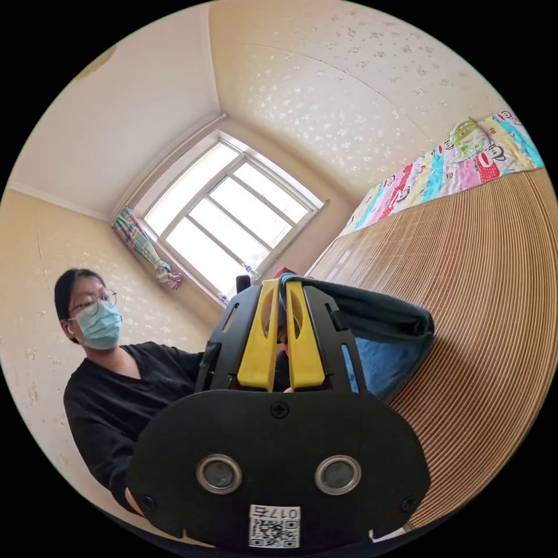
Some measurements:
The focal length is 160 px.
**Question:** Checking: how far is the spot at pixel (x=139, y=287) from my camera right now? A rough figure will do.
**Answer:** Its depth is about 126 cm.

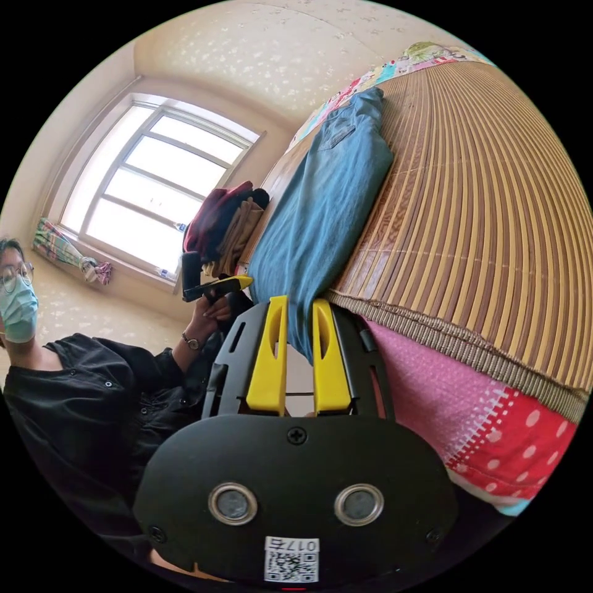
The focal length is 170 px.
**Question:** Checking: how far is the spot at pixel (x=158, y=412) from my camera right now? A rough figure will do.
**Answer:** Its depth is about 24 cm.

